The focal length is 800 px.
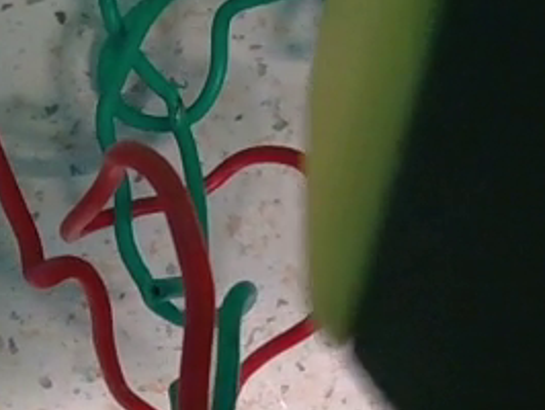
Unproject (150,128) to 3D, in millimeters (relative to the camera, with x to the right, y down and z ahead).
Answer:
(-23, -14, 146)

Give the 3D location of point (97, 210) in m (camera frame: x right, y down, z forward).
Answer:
(-0.031, 0.001, 0.137)

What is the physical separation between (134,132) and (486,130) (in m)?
0.11

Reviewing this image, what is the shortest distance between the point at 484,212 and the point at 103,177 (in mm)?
96

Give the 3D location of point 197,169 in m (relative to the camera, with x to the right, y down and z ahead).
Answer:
(-0.014, -0.007, 0.150)

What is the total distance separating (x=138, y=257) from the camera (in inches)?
5.77

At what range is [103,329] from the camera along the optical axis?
142 mm

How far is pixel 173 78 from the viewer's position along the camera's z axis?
0.495 ft

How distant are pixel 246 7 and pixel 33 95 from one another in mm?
45

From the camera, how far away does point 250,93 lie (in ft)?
0.52

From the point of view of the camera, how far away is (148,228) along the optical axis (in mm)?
149

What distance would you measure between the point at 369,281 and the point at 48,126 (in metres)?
0.10

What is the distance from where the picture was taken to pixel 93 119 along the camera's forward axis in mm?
143

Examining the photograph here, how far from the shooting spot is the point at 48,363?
0.14 m

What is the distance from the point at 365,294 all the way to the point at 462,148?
1.1 centimetres

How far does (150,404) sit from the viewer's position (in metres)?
0.15

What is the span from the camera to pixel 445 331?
47 mm
